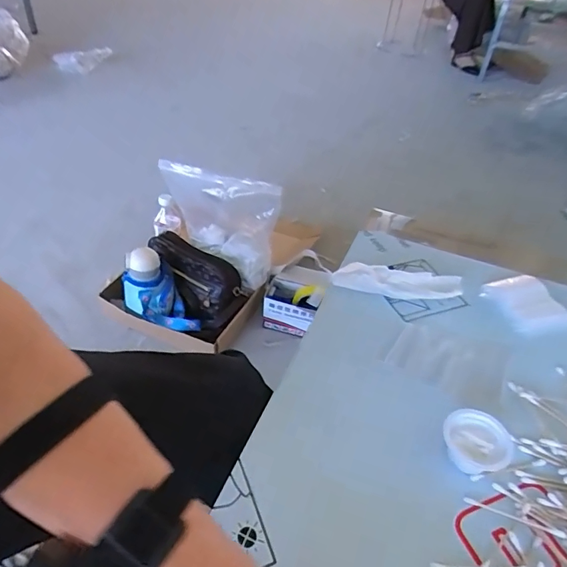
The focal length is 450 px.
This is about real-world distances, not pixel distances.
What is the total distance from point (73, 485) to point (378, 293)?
37.2 centimetres

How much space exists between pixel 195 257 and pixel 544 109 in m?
2.134

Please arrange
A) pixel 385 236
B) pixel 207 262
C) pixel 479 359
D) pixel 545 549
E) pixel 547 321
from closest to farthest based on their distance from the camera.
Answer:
pixel 545 549 < pixel 479 359 < pixel 547 321 < pixel 385 236 < pixel 207 262

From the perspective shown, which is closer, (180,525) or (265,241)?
(180,525)

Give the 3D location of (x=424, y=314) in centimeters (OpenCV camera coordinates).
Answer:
(16.4, 3.6, 52.0)

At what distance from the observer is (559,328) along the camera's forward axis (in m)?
0.507

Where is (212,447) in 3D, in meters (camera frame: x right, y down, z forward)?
(-0.061, 0.140, 0.383)

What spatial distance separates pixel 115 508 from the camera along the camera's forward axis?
0.246 meters

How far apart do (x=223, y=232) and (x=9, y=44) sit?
1.772 meters

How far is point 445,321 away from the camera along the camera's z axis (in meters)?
0.510

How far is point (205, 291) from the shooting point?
3.322 feet

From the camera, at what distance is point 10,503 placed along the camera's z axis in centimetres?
25.6

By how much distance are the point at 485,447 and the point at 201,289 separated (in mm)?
745

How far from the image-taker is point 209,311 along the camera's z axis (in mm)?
1028

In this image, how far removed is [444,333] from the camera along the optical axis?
490 millimetres

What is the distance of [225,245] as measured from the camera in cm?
107.3

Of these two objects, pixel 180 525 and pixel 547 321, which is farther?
pixel 547 321

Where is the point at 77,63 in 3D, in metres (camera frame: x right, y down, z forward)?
(-0.992, -1.060, 2.159)

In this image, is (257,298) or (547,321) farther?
(257,298)

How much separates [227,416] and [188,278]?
0.664m

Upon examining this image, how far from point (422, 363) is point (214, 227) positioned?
75.8cm

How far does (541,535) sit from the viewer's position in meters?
0.338

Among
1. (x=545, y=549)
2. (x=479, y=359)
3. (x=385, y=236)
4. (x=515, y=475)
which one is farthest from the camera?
(x=385, y=236)
